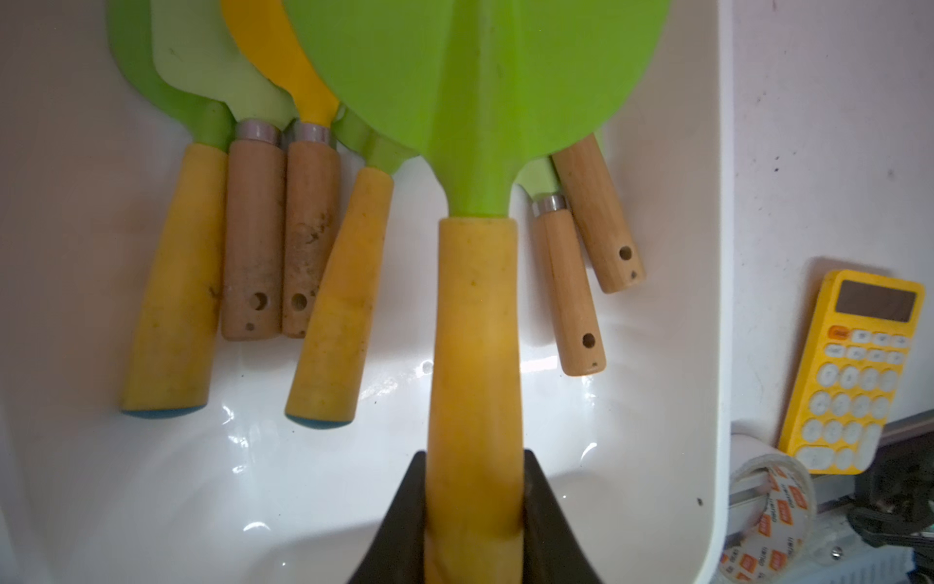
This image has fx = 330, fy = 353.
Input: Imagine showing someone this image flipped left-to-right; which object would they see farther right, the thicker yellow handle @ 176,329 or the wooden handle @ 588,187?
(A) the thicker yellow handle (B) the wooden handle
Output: (A)
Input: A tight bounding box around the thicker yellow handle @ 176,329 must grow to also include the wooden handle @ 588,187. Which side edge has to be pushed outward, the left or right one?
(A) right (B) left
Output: (A)
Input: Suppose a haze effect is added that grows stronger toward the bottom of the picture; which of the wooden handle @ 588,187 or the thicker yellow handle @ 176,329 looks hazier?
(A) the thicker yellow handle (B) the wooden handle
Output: (A)
